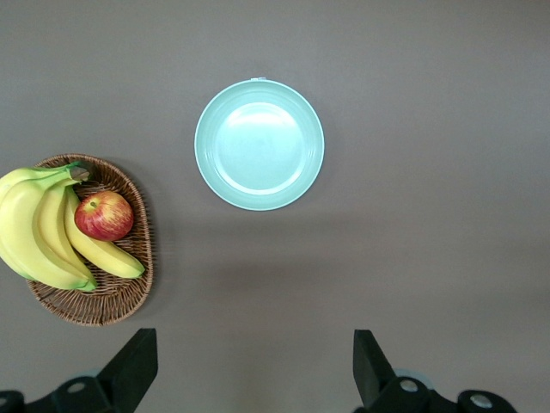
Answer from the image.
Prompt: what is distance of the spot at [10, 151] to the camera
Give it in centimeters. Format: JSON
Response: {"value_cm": 52.0}

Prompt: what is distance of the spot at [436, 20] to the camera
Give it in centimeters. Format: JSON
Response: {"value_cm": 50.4}

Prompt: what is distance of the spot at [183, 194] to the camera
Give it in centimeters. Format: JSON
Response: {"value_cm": 53.9}

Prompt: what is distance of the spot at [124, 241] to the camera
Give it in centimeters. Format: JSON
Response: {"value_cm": 54.1}

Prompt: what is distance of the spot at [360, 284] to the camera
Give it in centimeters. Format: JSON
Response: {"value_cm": 57.5}

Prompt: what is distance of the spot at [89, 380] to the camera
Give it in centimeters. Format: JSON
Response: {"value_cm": 10.7}

